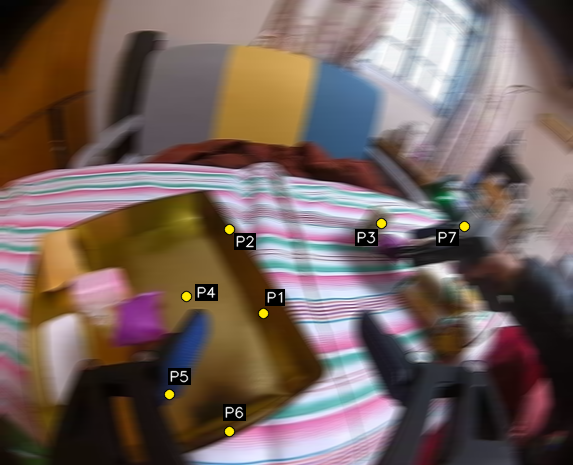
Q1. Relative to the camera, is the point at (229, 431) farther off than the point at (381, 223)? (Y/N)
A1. N.

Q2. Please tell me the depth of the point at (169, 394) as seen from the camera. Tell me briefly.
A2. It's 6.2 cm away.

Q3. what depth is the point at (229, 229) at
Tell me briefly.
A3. 25.7 cm from the camera.

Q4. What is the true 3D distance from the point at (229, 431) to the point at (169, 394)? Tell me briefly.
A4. Best guess: 12.6 cm.

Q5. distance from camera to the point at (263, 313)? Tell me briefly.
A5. 24.0 cm, roughly.

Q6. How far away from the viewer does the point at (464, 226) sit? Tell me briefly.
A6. About 19.8 cm.

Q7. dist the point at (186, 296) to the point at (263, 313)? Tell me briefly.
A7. approx 9.0 cm

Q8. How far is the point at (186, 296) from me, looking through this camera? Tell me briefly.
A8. About 23.2 cm.

